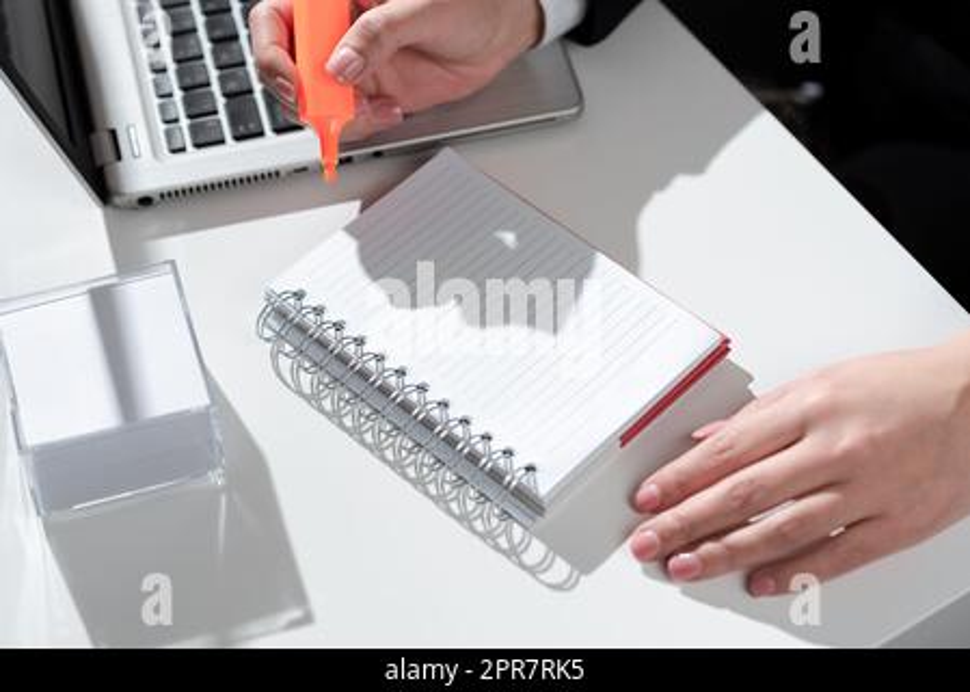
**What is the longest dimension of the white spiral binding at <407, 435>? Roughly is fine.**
about 163mm

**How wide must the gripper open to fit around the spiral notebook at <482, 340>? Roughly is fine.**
about 140mm

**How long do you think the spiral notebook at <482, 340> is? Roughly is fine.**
about 202mm

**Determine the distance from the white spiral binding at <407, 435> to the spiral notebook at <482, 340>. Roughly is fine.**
about 59mm

